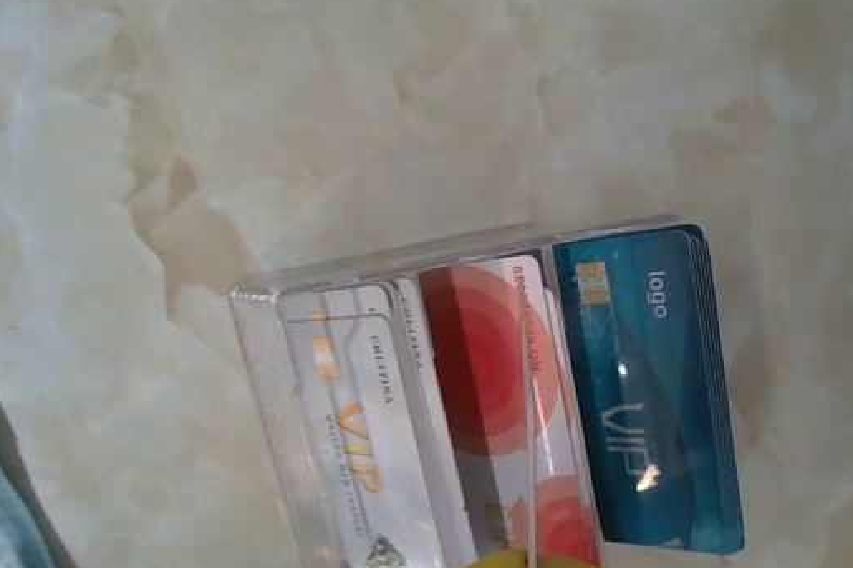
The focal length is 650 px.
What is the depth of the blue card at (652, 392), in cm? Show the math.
True size ≈ 8.6 cm
Edge pixels: (628, 231), (676, 549)
Size in pixels = sqrt((676 - 628)^2 + (549 - 231)^2) = 322 px
Distance = focal length * true size / size in pixels = 650 * 8.6 / 322 = 17.4 cm
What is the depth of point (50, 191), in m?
0.18
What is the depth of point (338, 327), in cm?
16.8
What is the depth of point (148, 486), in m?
0.20
